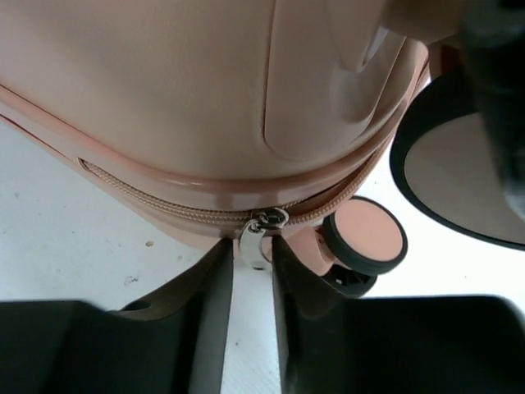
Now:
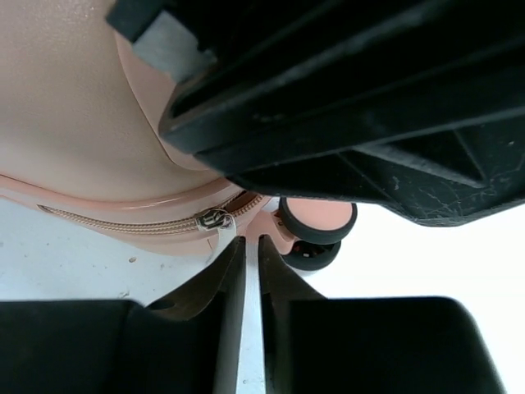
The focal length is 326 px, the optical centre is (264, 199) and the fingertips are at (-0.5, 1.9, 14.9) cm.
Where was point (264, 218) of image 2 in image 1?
[308, 232]
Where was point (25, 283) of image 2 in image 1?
[32, 242]
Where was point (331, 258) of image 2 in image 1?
[364, 290]
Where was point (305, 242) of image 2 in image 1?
[342, 267]
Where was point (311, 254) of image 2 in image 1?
[344, 281]
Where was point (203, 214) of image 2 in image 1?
[259, 211]
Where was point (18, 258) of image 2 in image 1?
[30, 214]
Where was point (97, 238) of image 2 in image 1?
[117, 212]
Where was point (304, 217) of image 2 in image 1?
[351, 239]
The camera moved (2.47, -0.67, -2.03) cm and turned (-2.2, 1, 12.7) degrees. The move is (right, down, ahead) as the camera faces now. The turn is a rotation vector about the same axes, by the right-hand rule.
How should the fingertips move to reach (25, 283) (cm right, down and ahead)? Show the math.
In image 1: (32, 242)
Lens distortion: small
Without the rotation = (32, 242) rotated by (2.2, -1, -12.7) degrees = (39, 281)
Disparity in x = 39 - 25 = 14 px
Pixels from centre = 39 - 264 = -225 px
Depth = (focal length * move right - pixels from centre * move ahead) / disparity = (326 * 2.47 - (-225) * (-2.03)) / 14 = (805.22 - 456.75) / 14 = 348.47 / 14 = 24.9 cm
Right of the camera ~ -18.5 cm
Down from the camera ~ 6.5 cm
Offset = (right, down, depth) - fingertips = (-18.5, 6.5, 24.9) - (-0.5, 1.9, 14.9) = (-18.0, 4.6, 10.0) cm
Would closing now pinch that exact spot? no
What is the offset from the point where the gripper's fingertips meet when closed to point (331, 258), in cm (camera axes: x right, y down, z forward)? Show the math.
In image 1: (364, 290)
Lens distortion: small
Without the rotation = (364, 290) rotated by (2.2, -1, -12.7) degrees = (373, 253)
Disparity in x = 373 - 331 = 42 px
Pixels from centre = 373 - 264 = 109 px
Depth = (focal length * move right - pixels from centre * move ahead) / disparity = (326 * 2.47 - 109 * (-2.03)) / 42 = (805.22 - (-221.27)) / 42 = 1026.49 / 42 = 24.4 cm
Right of the camera = (x - centre x) * depth / focal length = (331 - 264) * 24.4 / 326 = 5.0 cm
Down from the camera = (y - centre y) * depth / focal length = (258 - 199) * 24.4 / 326 = 4.4 cm
Offset = (right, down, depth) - fingertips = (5.0, 4.4, 24.4) - (-0.5, 1.9, 14.9) = (5.5, 2.5, 9.5) cm
Would closing now pinch that exact spot? no
